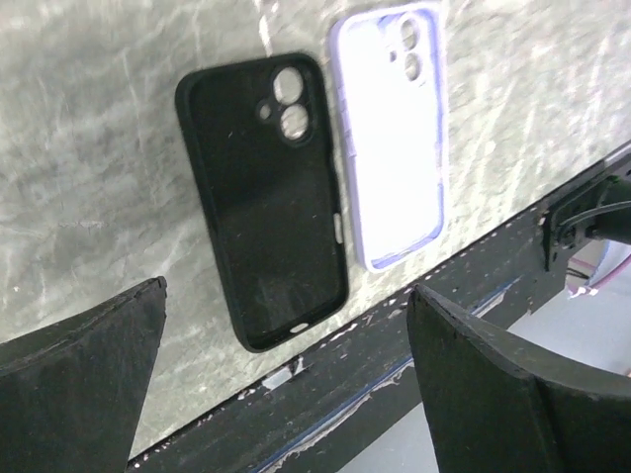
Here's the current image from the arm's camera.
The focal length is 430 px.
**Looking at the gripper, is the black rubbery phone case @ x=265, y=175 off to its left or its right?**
Left.

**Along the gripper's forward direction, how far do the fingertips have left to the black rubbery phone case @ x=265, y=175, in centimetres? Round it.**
8 centimetres.

